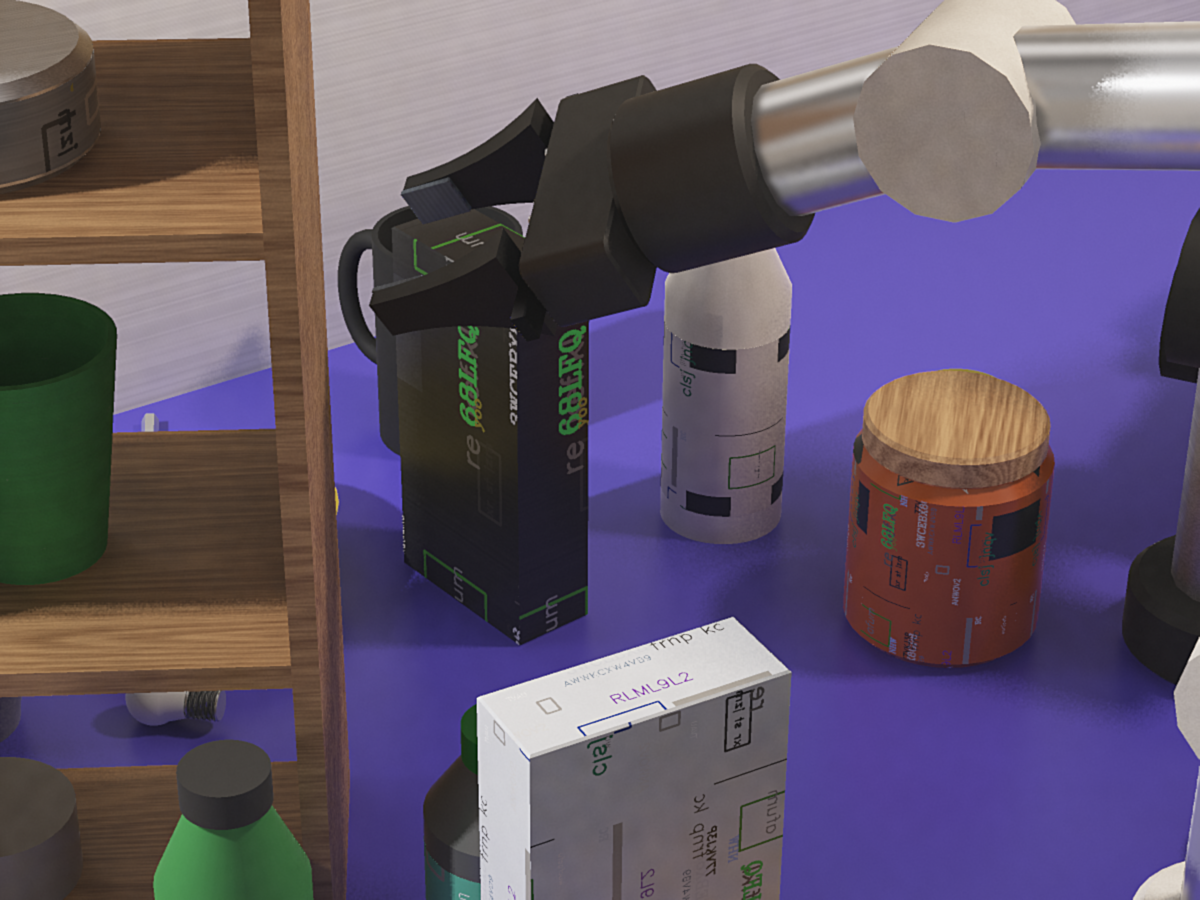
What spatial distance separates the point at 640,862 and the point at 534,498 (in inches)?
12.12

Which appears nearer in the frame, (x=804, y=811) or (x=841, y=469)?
(x=804, y=811)

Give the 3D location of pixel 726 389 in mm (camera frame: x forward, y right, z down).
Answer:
(1181, 57, -27)

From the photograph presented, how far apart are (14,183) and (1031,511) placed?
0.486 m

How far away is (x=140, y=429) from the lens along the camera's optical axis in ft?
4.298

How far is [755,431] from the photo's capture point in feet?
3.922

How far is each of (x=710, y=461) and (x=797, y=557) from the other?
0.201ft

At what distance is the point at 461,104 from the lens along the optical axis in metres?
1.365

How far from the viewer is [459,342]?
1.107 metres

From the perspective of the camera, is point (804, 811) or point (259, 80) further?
point (804, 811)

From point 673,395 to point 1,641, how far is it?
414 millimetres

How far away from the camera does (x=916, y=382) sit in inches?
44.85

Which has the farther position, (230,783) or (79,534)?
(79,534)

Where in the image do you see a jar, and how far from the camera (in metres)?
(948, 518), 1.093 metres

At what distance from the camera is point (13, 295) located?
35.44 inches

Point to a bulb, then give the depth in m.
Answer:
(176,706), 1.087 m

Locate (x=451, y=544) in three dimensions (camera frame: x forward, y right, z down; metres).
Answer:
(1.167, -0.066, 0.042)

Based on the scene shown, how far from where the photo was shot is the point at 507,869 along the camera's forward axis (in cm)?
82.8

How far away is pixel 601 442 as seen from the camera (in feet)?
4.272
